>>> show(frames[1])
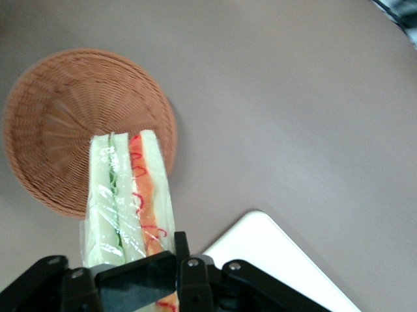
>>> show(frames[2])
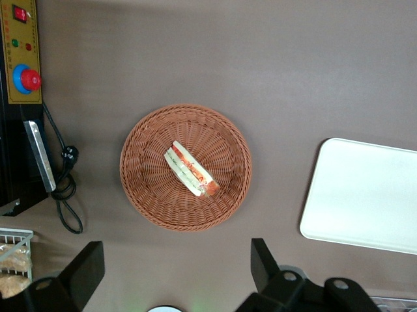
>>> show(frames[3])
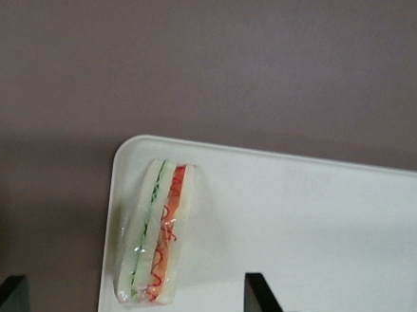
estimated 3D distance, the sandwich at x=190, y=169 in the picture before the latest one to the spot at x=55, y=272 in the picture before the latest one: 47.8 centimetres.
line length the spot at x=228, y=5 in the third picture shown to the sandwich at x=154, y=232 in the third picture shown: 24.7 centimetres.
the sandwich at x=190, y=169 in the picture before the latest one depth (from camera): 54.9 centimetres.
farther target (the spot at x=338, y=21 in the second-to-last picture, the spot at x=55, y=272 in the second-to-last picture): The spot at x=55, y=272 in the second-to-last picture.
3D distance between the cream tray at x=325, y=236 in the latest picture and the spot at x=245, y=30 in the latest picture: 23.9 centimetres.
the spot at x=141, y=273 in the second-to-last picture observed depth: 66.6 centimetres.
